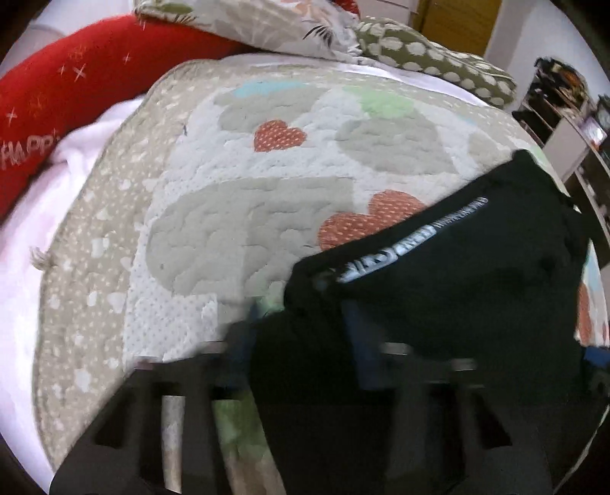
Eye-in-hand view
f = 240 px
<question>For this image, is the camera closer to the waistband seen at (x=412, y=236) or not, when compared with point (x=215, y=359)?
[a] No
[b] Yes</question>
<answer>a</answer>
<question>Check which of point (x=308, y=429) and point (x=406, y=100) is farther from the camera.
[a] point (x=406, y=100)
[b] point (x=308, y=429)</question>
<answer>a</answer>
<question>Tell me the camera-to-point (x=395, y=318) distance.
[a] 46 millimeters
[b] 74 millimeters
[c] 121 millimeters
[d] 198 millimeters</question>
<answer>c</answer>
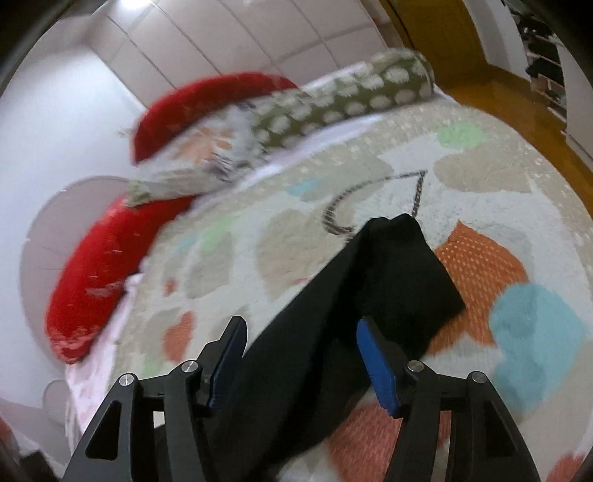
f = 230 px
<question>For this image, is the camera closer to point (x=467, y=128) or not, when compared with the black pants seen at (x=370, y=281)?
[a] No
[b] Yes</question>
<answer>a</answer>
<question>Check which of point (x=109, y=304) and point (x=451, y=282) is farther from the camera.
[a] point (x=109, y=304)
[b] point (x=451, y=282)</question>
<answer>a</answer>
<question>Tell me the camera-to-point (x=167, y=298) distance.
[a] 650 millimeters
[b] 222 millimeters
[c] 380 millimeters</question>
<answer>c</answer>
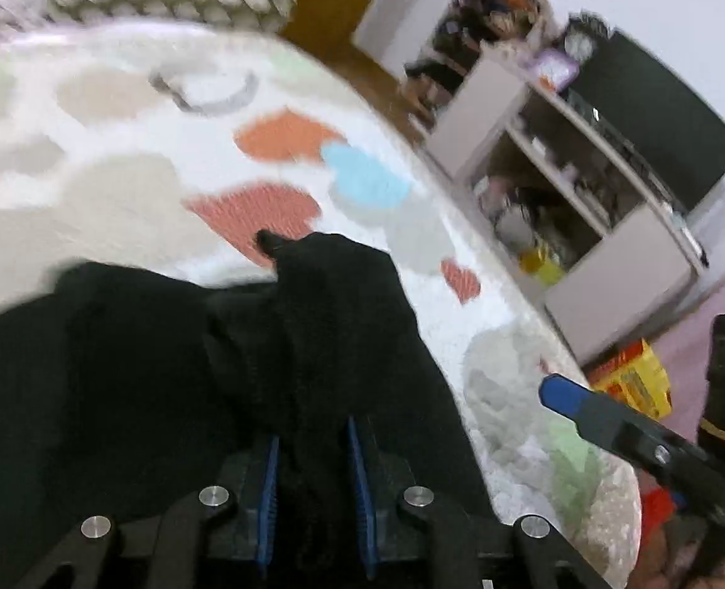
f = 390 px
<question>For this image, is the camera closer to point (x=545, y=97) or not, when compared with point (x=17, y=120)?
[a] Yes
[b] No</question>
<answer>b</answer>
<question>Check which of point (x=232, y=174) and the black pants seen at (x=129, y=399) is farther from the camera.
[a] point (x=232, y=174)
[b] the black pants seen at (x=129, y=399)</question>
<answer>a</answer>
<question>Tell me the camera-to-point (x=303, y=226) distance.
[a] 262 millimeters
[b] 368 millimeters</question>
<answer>a</answer>
